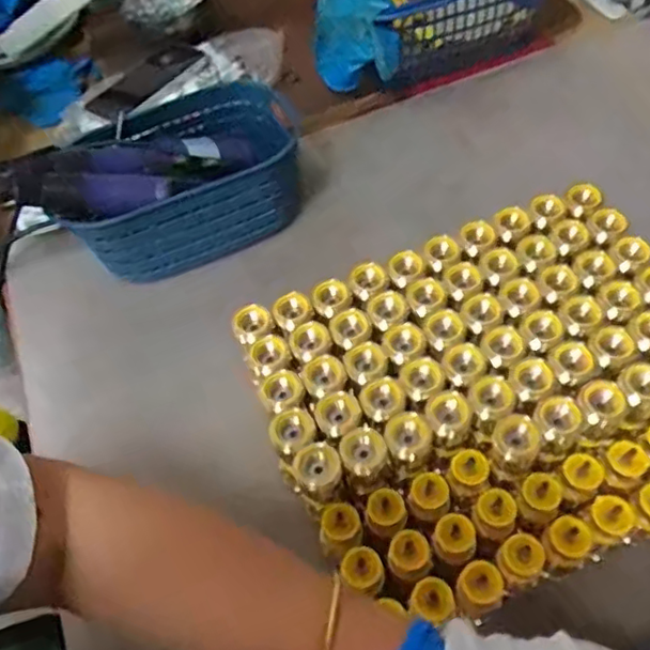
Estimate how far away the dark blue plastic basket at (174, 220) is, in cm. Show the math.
Edge pixels: (61, 224), (294, 130)
Real size ~ 24.4 cm
Size in pixels = sqrt((294 - 61)**2 + (224 - 130)**2) = 251 px
Focal length ~ 650 px
Depth = focal length * real size / size in pixels = 650 * 24.4 / 251 = 63.2 cm
